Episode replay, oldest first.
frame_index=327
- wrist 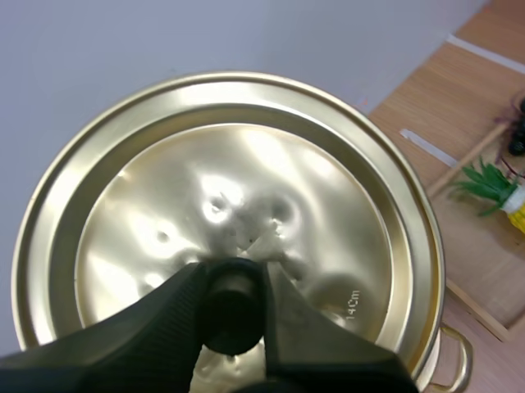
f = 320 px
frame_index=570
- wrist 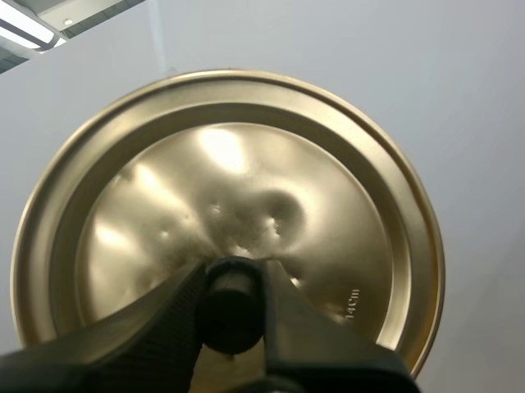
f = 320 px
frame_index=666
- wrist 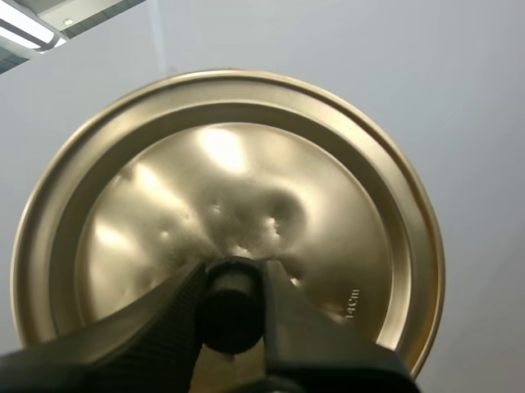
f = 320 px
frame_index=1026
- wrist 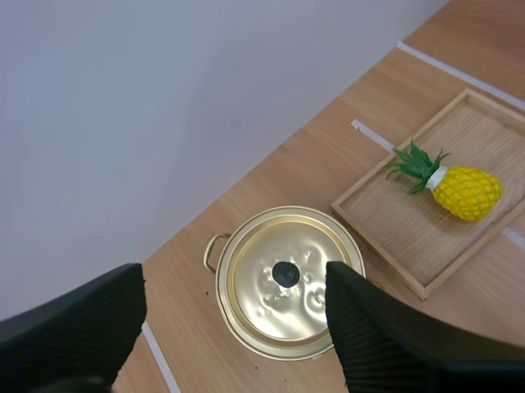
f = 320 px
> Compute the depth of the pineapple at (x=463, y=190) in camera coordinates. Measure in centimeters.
It's 35.5 cm away.
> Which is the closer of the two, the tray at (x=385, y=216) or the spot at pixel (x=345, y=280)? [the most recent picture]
That would be the spot at pixel (x=345, y=280).
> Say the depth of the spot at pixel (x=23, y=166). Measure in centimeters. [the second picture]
37.5 cm from the camera.
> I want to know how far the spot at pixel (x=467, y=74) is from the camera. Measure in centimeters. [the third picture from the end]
Close to 37.4 cm.
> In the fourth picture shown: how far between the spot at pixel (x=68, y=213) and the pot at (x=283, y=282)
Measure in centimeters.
My estimate is 25.8 cm.
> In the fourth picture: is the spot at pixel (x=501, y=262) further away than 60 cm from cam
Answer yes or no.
no
